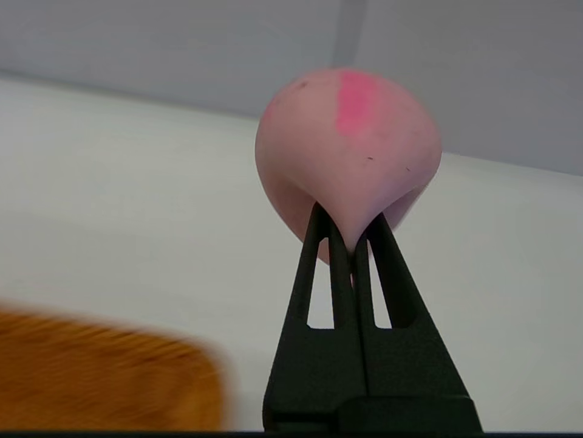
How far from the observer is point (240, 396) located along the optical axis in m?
0.28

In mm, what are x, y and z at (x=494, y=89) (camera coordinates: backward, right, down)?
(-371, 197, -126)

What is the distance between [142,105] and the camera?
46.7 cm

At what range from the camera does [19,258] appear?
337 millimetres

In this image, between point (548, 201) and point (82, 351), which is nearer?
point (82, 351)

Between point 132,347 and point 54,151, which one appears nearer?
point 132,347

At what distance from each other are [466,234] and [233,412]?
273 millimetres

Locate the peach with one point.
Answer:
[348,155]

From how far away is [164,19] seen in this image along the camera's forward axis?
0.38 metres

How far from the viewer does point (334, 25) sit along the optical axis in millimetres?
348

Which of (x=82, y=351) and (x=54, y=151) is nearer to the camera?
(x=82, y=351)

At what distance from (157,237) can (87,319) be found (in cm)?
8.8

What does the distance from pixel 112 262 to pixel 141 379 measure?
134mm

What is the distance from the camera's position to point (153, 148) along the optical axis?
1.401 ft

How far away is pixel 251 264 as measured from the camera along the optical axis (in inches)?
13.77

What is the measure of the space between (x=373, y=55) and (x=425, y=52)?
0.05 m

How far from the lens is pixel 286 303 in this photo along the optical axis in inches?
12.98

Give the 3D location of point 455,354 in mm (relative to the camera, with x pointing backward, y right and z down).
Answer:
(-312, 134, 110)
